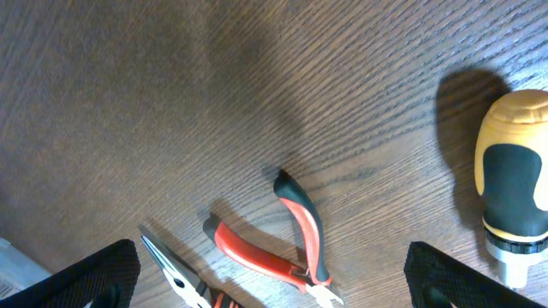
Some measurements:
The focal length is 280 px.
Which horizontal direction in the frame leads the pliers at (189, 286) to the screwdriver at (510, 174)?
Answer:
right
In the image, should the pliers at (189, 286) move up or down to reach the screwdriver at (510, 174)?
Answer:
up
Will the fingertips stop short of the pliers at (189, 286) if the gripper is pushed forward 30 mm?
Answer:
yes
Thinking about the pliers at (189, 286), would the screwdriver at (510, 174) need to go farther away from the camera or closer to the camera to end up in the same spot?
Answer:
farther
